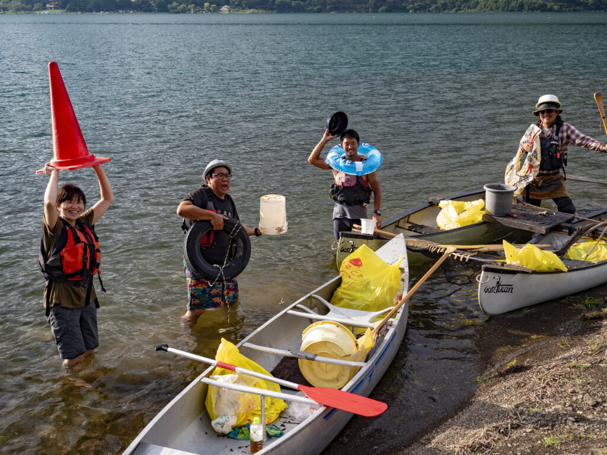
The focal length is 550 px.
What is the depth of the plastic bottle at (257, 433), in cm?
479.7
